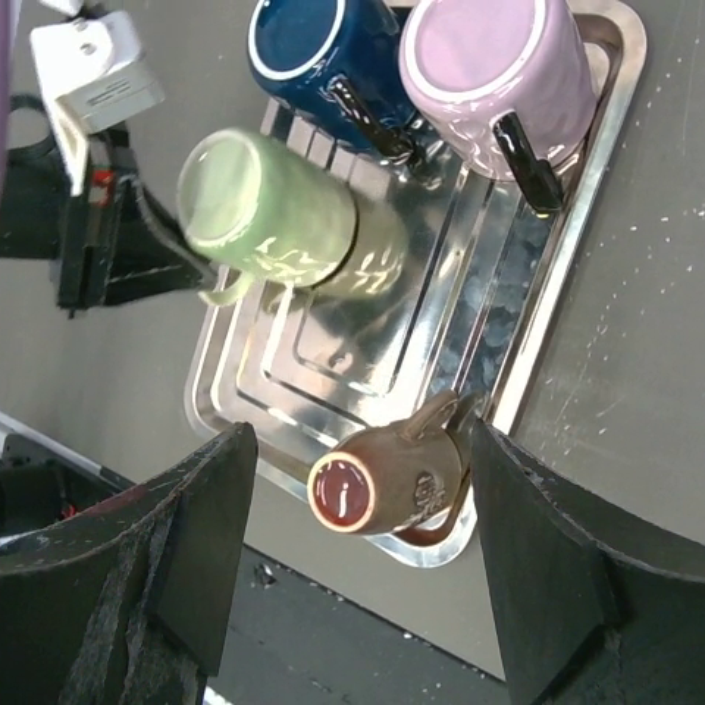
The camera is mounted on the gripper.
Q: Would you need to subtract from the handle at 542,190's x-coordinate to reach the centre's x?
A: yes
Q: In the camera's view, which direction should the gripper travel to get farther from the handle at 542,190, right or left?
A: left
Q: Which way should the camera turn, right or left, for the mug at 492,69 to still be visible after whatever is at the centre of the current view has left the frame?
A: right
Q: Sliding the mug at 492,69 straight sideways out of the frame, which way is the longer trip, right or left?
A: left
